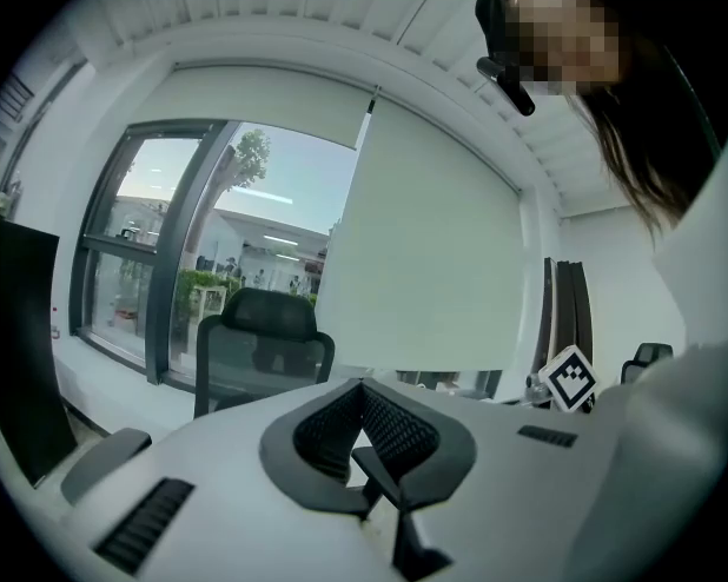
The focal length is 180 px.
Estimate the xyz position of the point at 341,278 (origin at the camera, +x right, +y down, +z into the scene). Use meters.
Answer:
(-0.110, -0.060, 0.844)

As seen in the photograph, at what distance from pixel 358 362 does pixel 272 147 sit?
1.26 meters

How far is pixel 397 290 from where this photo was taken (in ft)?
3.08

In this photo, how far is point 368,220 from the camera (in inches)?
34.97

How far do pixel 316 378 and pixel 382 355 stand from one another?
0.39 meters

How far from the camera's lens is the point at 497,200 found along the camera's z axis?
1.29 metres

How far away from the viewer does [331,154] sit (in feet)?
2.79

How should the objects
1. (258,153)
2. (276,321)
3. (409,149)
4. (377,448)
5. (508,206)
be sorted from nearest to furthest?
(377,448) → (276,321) → (258,153) → (409,149) → (508,206)

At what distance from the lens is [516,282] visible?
135.3 cm

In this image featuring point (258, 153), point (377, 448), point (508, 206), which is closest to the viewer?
point (377, 448)

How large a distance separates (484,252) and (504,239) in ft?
1.22

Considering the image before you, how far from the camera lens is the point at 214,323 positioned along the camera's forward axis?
0.53m

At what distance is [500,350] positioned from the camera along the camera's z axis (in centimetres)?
126.9

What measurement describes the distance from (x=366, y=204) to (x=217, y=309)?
0.95 meters

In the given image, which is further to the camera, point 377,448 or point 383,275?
point 383,275

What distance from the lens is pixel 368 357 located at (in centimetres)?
88.3

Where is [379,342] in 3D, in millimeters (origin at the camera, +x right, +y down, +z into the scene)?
(83, 268, 904)

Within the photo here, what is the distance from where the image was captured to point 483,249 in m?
1.18

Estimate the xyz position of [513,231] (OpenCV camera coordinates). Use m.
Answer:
(1.409, -0.562, 1.358)

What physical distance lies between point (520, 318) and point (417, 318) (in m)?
1.26

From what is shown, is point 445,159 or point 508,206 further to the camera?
point 508,206

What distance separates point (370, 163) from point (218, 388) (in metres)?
1.27

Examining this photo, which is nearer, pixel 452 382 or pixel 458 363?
pixel 458 363
